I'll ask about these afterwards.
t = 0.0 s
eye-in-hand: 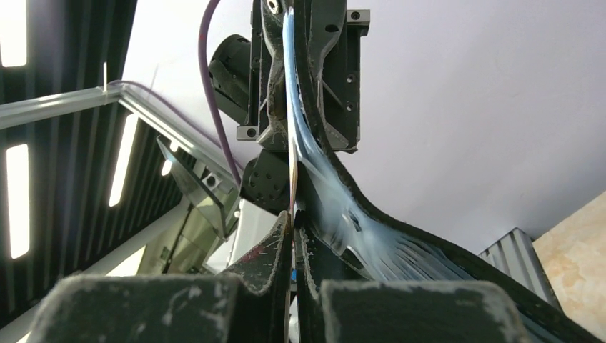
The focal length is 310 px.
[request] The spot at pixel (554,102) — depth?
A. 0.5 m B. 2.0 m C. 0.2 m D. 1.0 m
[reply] A
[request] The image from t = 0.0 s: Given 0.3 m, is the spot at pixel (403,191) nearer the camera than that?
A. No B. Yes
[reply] A
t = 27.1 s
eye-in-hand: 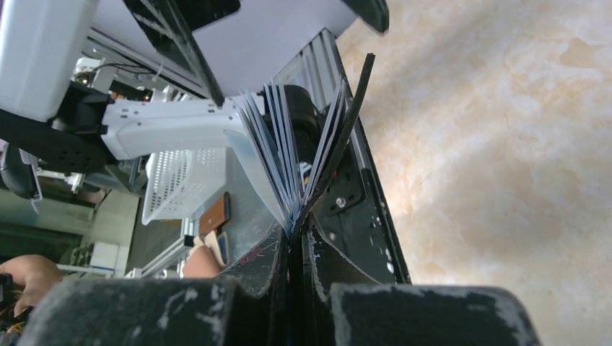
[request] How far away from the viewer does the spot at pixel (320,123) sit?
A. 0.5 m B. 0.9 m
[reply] A
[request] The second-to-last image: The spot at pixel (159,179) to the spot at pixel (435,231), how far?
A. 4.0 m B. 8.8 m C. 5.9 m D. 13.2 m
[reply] A
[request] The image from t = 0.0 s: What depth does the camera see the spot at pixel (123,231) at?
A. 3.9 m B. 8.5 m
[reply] A
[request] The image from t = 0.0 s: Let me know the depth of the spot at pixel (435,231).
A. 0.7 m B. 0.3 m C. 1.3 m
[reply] A
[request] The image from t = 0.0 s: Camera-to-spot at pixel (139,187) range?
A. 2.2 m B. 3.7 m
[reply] B
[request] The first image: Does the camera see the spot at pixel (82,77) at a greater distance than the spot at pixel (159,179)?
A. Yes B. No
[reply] B
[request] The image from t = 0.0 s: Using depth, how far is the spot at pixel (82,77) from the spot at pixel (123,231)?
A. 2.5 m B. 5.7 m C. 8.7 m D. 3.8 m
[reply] A
